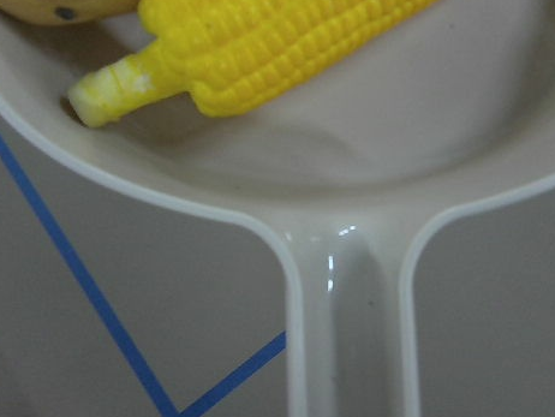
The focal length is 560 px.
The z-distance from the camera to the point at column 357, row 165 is 175 mm.
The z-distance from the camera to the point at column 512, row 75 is 181 mm.
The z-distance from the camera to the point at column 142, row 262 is 429 mm.
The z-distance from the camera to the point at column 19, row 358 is 407 mm.
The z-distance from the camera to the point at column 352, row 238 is 134 mm.
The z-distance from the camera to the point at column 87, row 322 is 412 mm.
